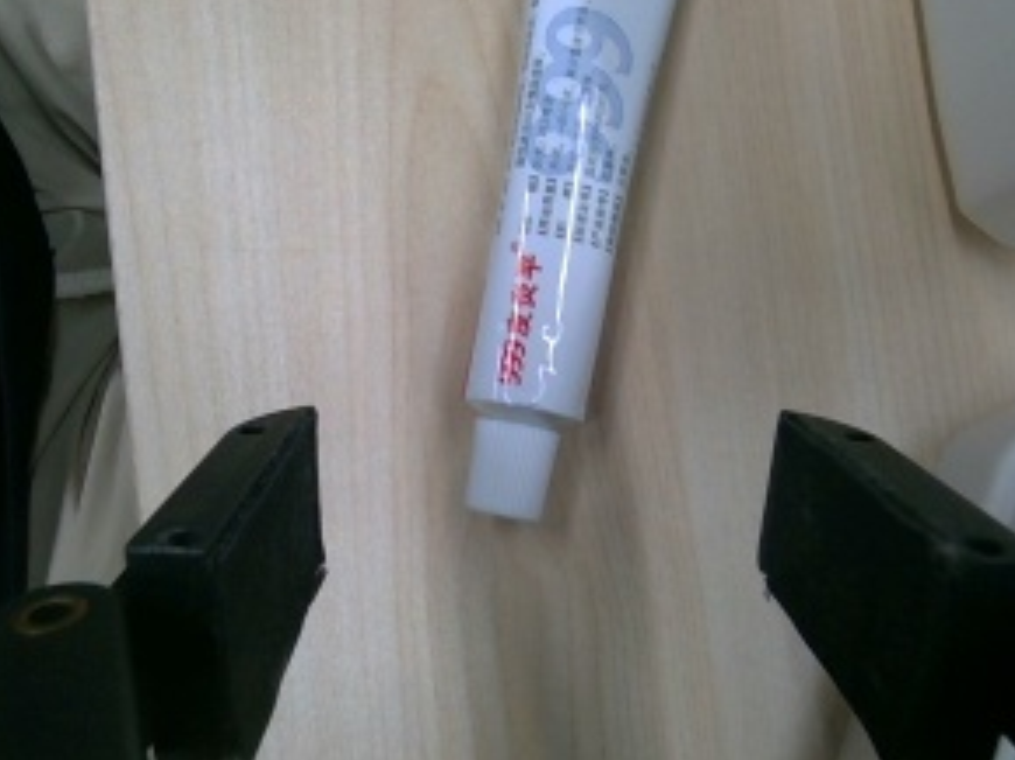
the depth at the white lid?
Options: 129 millimeters | 189 millimeters | 88 millimeters | 278 millimeters
Answer: 129 millimeters
For my lab report, what is the width of the white lid?
Answer: 13 millimeters.
Find the distance between the tube and the camera.
Options: 455 millimeters | 133 millimeters | 246 millimeters
Answer: 133 millimeters
Please compute the straight-line distance between the white lid at pixel [512, 446] and the tube at pixel [600, 22].
Options: 40 millimeters | 76 millimeters
Answer: 76 millimeters
